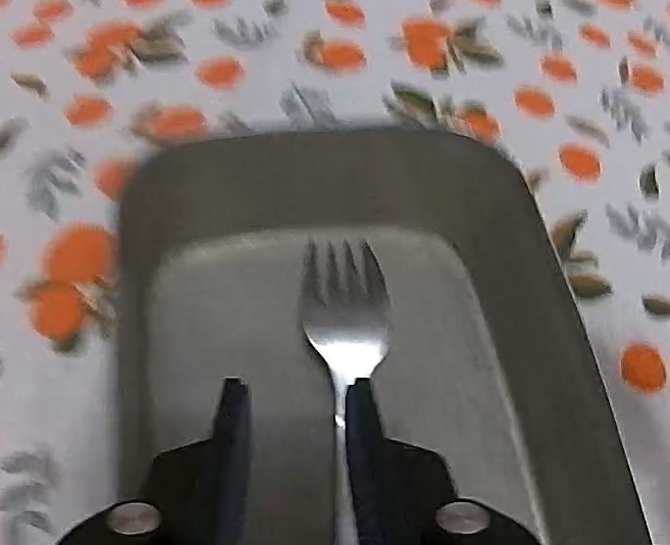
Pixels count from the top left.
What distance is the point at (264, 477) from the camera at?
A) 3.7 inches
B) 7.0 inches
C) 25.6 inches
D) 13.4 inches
B
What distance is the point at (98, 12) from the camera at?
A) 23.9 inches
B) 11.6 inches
B
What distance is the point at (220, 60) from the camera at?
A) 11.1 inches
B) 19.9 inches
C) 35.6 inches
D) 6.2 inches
A
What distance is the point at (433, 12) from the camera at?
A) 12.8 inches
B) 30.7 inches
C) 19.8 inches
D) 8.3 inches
A
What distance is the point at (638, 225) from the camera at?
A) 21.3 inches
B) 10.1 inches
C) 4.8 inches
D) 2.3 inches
B
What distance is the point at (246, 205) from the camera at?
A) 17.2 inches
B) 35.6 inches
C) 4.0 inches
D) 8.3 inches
D
